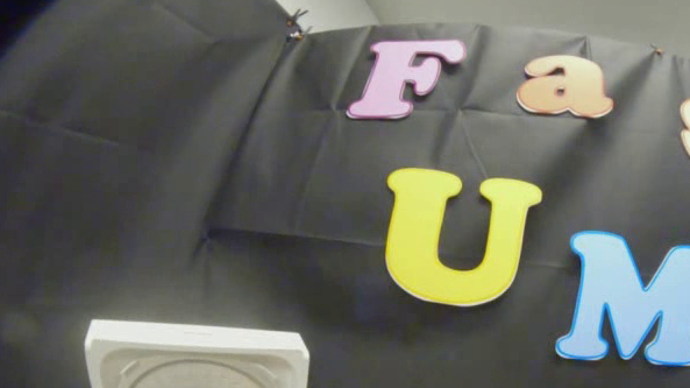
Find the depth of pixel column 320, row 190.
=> Somewhere near 94.7 centimetres.
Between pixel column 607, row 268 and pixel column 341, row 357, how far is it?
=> 63.5 centimetres
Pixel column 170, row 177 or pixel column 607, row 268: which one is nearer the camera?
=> Pixel column 607, row 268 is nearer the lens.
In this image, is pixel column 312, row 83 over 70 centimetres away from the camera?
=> yes
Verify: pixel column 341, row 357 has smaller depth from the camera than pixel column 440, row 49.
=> yes
